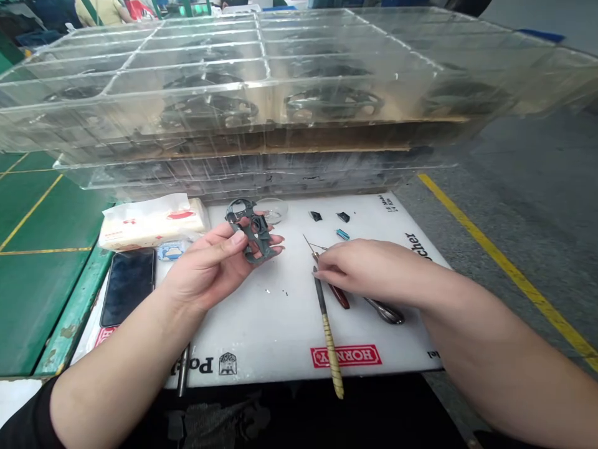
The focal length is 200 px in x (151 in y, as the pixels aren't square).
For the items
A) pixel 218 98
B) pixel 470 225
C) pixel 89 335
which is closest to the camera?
pixel 218 98

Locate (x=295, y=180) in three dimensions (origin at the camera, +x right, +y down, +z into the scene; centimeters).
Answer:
(-0.9, -10.1, 34.7)

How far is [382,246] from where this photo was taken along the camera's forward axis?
262mm

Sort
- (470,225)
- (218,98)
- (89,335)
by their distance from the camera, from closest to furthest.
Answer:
(218,98)
(89,335)
(470,225)

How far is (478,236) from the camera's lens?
1.50 m

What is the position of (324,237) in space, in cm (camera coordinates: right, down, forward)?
(4.4, 3.2, 38.9)

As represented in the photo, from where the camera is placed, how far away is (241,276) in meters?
0.25

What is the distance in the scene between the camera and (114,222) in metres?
0.28

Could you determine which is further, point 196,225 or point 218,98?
point 196,225

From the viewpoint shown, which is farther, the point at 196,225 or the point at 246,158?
the point at 196,225

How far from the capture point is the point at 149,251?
31.4cm

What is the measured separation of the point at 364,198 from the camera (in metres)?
0.47

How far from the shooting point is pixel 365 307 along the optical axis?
31.7cm

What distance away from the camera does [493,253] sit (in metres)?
1.46

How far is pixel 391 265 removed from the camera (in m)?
0.23

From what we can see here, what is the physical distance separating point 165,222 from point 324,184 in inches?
12.44

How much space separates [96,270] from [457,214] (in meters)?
1.92

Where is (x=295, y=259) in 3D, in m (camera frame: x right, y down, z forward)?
(-0.008, 0.081, 0.353)

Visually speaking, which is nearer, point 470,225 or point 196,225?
point 196,225

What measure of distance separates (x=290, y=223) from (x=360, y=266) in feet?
0.65

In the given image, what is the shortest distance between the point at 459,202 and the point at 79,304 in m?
2.05

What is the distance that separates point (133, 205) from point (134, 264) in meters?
0.14

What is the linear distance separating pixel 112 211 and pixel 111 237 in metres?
0.06
